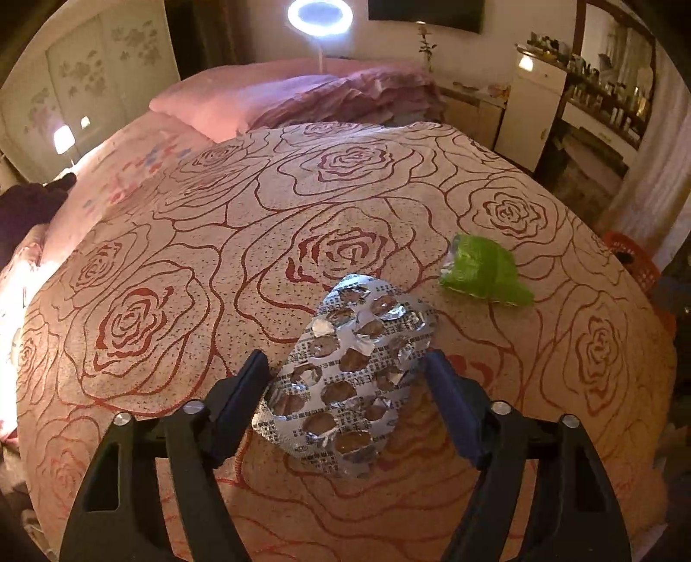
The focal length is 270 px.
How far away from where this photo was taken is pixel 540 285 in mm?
146

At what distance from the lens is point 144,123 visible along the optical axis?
3.285 ft

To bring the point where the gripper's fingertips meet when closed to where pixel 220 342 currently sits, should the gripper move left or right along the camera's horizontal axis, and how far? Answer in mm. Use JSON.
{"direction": "left", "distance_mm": 65}

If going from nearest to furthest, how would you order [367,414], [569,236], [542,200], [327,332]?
[367,414], [327,332], [569,236], [542,200]

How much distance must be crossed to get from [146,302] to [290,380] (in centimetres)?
11.6

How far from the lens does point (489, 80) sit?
117.4 cm

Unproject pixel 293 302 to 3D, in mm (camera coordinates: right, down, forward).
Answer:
(-28, 8, 141)

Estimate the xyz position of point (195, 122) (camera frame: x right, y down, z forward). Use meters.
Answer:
(-0.445, -0.491, 0.588)

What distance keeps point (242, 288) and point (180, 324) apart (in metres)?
0.044

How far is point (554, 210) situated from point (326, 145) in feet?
0.797

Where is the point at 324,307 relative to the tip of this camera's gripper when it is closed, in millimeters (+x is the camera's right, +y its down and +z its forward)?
(-10, -25, 2)

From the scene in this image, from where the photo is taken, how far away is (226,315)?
0.137 m

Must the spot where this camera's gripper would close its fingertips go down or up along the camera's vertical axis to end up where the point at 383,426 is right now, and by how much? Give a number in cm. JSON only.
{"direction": "down", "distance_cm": 2.4}

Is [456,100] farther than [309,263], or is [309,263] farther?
[456,100]

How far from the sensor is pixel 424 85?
0.716 meters

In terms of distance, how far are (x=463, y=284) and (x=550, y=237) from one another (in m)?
0.130

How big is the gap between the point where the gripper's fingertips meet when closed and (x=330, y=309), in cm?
2.5

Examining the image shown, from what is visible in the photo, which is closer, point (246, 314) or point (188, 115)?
point (246, 314)

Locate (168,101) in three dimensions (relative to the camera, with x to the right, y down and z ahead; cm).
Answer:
(-88.6, -93.1, 86.0)

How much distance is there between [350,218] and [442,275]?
0.078 m

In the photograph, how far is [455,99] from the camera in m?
1.172

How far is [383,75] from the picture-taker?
0.603 m

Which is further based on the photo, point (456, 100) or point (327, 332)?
point (456, 100)

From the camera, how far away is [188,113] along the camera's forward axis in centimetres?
62.2

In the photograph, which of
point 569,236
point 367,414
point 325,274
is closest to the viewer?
point 367,414

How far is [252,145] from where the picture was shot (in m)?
0.294

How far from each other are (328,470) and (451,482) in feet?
0.181
